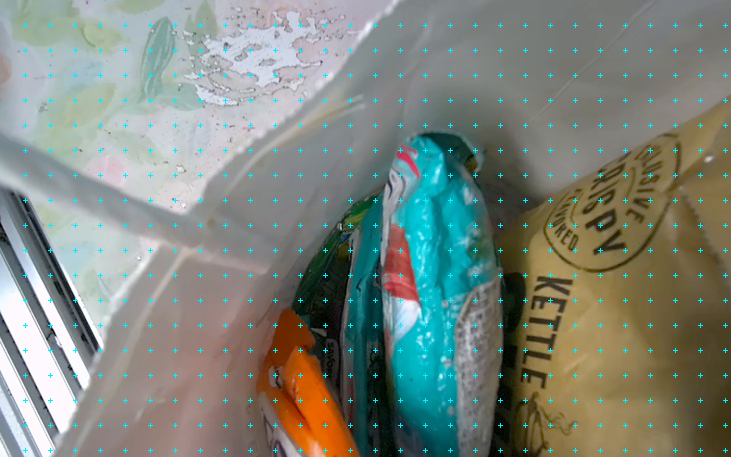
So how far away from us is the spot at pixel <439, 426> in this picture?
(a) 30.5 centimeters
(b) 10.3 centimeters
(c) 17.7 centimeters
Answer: (b) 10.3 centimeters
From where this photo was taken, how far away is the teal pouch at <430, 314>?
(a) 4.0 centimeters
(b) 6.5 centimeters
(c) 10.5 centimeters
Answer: (c) 10.5 centimeters
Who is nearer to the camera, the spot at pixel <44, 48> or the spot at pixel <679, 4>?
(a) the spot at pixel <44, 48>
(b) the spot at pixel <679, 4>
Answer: (b) the spot at pixel <679, 4>
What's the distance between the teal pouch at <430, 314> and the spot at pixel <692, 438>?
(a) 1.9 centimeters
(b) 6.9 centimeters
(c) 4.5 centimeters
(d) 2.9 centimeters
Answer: (b) 6.9 centimeters
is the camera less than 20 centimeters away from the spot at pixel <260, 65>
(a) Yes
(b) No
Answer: (b) No
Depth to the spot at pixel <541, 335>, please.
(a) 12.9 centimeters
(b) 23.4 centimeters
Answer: (a) 12.9 centimeters
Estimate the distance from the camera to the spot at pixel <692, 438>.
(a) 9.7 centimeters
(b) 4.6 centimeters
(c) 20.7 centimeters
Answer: (a) 9.7 centimeters
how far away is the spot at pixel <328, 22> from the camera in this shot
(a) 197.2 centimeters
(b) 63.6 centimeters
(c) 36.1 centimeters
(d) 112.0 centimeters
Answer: (c) 36.1 centimeters
